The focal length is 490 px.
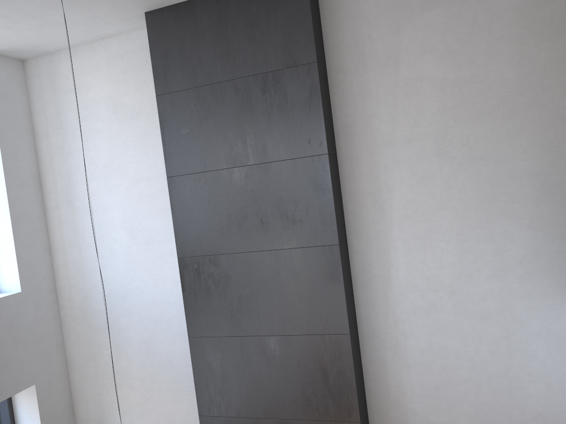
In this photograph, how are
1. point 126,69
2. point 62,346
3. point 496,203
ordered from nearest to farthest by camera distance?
point 496,203, point 126,69, point 62,346

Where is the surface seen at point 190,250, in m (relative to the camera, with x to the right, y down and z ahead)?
(-0.82, 0.35, 4.39)

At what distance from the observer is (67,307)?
5298 mm

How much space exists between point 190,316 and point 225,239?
80cm

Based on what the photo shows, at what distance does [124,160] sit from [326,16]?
240 cm

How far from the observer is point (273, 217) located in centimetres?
410

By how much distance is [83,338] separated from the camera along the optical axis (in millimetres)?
5261

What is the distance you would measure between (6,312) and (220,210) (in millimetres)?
2374

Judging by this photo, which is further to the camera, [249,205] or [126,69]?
[126,69]

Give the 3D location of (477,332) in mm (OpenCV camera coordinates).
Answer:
(1567, 970, 3955)

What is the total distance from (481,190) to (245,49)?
87.7 inches

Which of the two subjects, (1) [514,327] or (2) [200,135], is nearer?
(1) [514,327]

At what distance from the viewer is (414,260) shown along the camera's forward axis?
4070 mm

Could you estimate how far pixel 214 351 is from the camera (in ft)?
14.4

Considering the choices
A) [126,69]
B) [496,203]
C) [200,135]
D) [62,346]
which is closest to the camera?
[496,203]

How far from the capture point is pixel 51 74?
16.8 ft

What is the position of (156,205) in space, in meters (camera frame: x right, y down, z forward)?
(-1.25, -0.07, 4.84)

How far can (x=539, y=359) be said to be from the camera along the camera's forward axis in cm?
382

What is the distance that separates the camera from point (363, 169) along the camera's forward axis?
163 inches

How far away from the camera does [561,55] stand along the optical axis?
3613 millimetres

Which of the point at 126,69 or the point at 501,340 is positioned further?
the point at 126,69

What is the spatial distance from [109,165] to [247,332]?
2.22 metres

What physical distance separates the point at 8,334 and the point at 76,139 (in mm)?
2028
